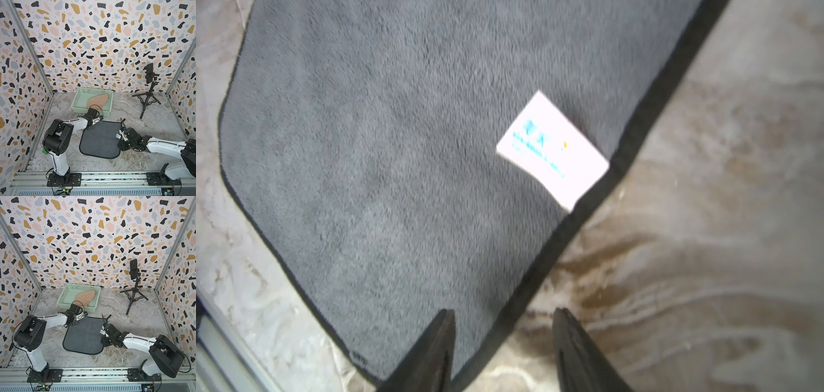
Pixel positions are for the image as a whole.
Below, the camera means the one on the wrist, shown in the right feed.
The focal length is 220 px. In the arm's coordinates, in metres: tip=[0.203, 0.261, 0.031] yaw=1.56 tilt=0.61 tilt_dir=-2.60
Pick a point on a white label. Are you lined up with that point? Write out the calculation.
White label: pixel (553, 150)
Spot straight below the gripper: (518, 304)
Error right in the picture ≈ 0.018 m
Error up in the picture ≈ 0.071 m
Picture right, in the arm's axes = (cos(yaw), sin(yaw)) = (cos(1.56), sin(1.56)) = (0.011, 1.000)
Picture up, in the arm's axes = (-sin(yaw), cos(yaw)) = (-1.000, 0.011)
Move = error right × picture right + error up × picture up = 0.018 × (0.011, 1.000) + 0.071 × (-1.000, 0.011) = (-0.071, 0.019) m
Goal = tip + move = (0.203, 0.261) + (-0.071, 0.019) = (0.132, 0.280) m
Length of the move = √((-0.071)² + 0.019²) = 0.073 m
Lined up (within 0.02 m)? 0.073 ≥ 0.02, so no
